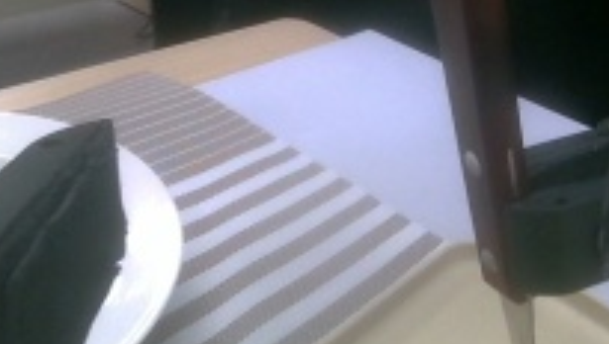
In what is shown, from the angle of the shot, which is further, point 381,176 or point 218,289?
point 381,176

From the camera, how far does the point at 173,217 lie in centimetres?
30.7

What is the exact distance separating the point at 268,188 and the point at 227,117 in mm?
86

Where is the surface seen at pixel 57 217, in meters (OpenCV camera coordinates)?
(-0.029, 0.005, 0.076)

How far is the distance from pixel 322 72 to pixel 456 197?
0.592 ft

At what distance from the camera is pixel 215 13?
153.4 cm

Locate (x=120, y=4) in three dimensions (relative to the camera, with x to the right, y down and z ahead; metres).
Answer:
(-0.632, -0.577, 2.168)

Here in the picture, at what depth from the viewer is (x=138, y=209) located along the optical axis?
1.037 ft

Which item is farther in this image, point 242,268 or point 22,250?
point 242,268

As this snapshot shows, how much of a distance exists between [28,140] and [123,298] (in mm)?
126

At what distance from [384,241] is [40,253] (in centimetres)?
30.8

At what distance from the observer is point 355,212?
15.25 inches

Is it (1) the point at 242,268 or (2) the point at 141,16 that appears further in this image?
(2) the point at 141,16

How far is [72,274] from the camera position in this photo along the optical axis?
80mm

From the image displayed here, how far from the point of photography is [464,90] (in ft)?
0.441

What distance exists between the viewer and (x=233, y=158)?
0.417m

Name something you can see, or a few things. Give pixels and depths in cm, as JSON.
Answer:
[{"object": "fork handle", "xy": [473, 87], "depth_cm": 13.1}]

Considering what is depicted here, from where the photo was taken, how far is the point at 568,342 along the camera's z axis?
1.050ft
